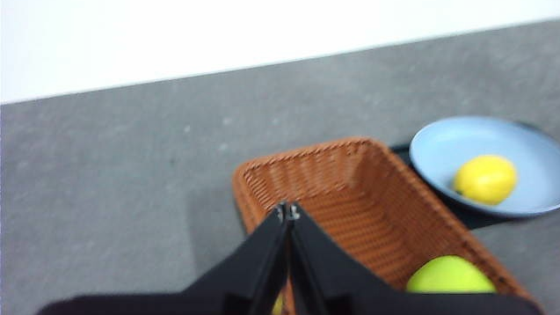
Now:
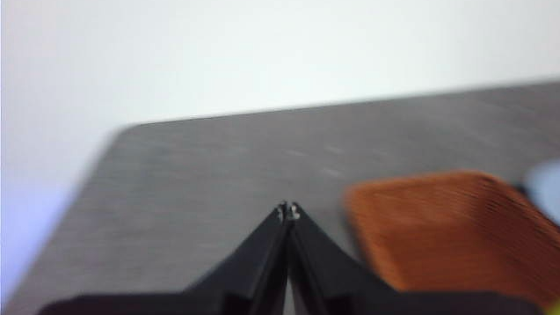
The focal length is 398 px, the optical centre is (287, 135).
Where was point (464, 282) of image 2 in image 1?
[350, 250]
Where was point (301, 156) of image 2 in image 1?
[191, 131]
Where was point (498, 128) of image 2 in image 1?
[384, 89]
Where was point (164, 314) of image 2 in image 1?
on the gripper
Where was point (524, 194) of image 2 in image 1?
[406, 158]
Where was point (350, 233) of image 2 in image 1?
[241, 212]
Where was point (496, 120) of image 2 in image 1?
[383, 80]
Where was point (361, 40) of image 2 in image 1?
[250, 1]
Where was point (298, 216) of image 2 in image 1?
on the gripper
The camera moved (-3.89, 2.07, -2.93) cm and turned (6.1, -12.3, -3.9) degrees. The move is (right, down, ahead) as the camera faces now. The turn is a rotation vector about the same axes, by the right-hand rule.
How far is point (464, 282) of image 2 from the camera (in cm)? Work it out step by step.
Same point in image 1: (350, 250)
Lens distortion: small
With the camera's turn undone = (350, 250) rotated by (-6.1, 12.3, 3.9) degrees = (436, 314)
Shift in y = 314 - 282 = 32 px
Pixels from centre = 314 - 135 = 179 px
Depth = (focal length × move down - pixels from centre × move ahead) / shift = (398 × 2.07 - 179 × (-2.93)) / 32 = (823.86 - (-524.47)) / 32 = 1348.33 / 32 = 42.1 cm
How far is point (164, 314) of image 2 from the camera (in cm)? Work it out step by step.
Same point in image 1: it moves with the camera, so can't triangulate
Depth by eye ≈ 5.3 cm
